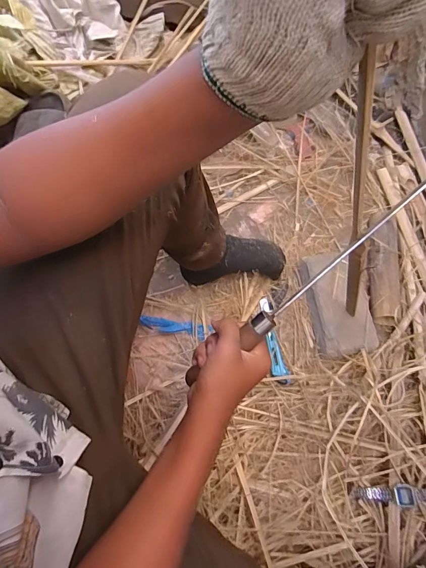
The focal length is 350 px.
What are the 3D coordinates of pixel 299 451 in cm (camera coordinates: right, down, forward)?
(15.5, 30.0, 63.6)

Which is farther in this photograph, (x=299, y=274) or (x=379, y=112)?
(x=379, y=112)

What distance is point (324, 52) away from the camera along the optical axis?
162 millimetres

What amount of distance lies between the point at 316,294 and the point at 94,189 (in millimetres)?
564

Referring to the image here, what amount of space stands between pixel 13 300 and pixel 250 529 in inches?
20.95

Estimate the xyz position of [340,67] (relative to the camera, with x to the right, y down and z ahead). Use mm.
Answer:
(65, -110, 180)

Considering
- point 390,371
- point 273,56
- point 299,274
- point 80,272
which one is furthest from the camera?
point 299,274

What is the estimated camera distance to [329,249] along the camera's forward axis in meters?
0.784

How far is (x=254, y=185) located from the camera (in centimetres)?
84.7

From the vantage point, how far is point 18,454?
0.246m

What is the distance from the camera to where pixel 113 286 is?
35.5cm

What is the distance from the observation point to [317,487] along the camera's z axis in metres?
0.617

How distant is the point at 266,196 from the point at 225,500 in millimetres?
636

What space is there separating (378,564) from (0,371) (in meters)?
0.632

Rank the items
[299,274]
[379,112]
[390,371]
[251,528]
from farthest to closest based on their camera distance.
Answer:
[379,112], [299,274], [390,371], [251,528]

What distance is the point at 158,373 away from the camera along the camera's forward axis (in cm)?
69.4

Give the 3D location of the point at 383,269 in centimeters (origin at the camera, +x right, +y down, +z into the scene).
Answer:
(35.5, -3.0, 73.8)

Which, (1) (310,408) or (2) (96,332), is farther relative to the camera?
(1) (310,408)

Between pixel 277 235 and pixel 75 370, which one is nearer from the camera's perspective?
pixel 75 370

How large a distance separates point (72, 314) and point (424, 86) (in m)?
0.945

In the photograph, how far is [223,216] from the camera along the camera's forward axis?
2.707ft

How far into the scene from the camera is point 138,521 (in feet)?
1.045

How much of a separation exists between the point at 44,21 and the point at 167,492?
1.008m
